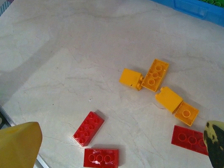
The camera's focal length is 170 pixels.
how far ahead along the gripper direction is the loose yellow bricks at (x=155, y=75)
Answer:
approx. 224 millimeters
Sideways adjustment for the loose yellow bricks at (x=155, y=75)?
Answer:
right by 70 millimeters
